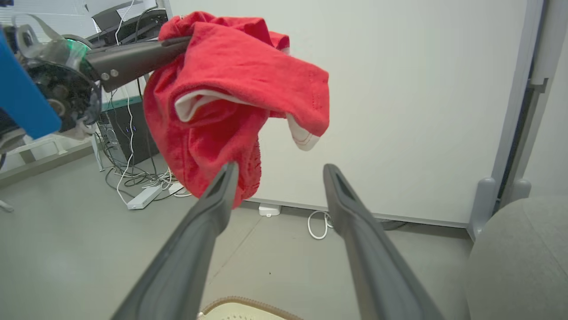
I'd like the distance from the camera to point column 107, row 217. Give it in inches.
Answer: ~44.4 in
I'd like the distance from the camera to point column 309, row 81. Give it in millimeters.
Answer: ~141 mm
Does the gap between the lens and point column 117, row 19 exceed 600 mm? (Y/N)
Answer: Y
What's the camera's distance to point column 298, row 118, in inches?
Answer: ~5.2 in
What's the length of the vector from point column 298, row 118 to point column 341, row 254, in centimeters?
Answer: ~70.5 cm
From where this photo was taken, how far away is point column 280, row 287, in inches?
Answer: ~25.2 in
